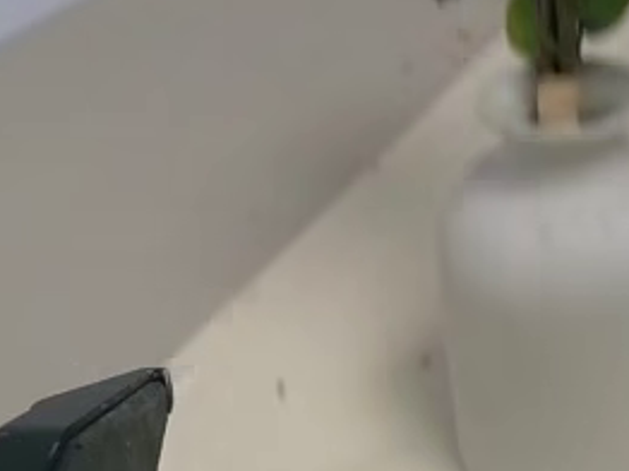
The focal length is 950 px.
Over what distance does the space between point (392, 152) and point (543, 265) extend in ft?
0.840

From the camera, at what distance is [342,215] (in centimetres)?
45.8

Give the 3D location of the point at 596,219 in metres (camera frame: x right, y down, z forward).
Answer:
(0.074, -0.004, 0.246)

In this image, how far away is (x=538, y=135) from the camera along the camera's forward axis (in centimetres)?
24.2

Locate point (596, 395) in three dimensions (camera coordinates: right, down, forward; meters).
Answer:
(0.080, 0.045, 0.260)

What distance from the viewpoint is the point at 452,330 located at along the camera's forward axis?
275mm

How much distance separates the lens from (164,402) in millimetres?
102

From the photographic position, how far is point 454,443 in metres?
0.328

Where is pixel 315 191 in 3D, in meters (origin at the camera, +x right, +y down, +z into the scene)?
(0.001, -0.021, 0.479)

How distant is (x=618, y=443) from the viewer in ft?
0.888

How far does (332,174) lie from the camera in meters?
0.492

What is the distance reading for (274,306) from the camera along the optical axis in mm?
407

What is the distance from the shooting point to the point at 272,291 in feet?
1.365
